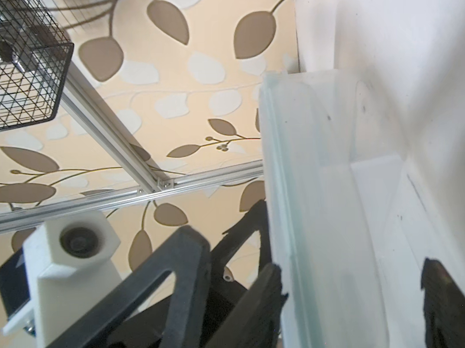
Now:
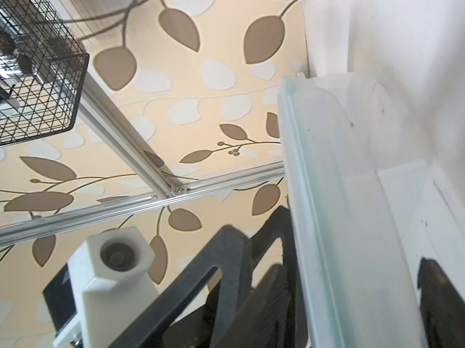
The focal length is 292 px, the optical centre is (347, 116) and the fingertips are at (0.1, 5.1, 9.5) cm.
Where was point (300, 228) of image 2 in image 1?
[274, 221]
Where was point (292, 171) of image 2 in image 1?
[269, 164]
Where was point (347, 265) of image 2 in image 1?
[313, 256]
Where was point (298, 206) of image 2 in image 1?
[273, 199]
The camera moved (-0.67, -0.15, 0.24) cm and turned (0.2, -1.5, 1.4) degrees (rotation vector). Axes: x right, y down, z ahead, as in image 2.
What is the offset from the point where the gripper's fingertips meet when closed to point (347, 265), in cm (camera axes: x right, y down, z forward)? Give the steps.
Same point in image 1: (313, 256)
Lens distortion: small
Corrected for the turn = (313, 256) rotated by (-0.2, 1.5, -1.4) degrees = (324, 258)
Disparity in x = 324 − 347 = -23 px
Pixels from centre = 324 − 347 = -23 px
Depth = (focal length × move right − pixels from centre × move ahead) / disparity = (292 × (-0.67) − (-23) × 0.24) / (-23) = (-195.64 − (-5.52)) / (-23) = -190.12 / (-23) = 8.3 cm
Right of the camera ≈ 0.0 cm
Down from the camera ≈ 3.9 cm
From the fingertips = (right, down, depth) − fingertips = (0.0, 3.9, 8.3) − (0.1, 5.1, 9.5) = (-0.1, -1.2, -1.2) cm
Between the fingers? maybe
